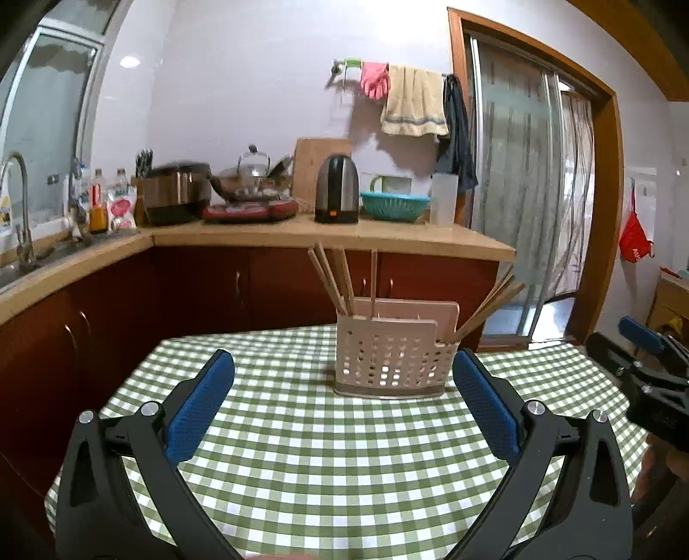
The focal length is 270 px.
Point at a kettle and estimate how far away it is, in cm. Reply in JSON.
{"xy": [338, 178], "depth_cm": 77.6}
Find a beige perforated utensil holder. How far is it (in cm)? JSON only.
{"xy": [391, 354], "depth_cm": 36.0}
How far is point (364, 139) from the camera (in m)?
1.11
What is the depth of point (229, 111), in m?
1.06
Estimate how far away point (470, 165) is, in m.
1.04
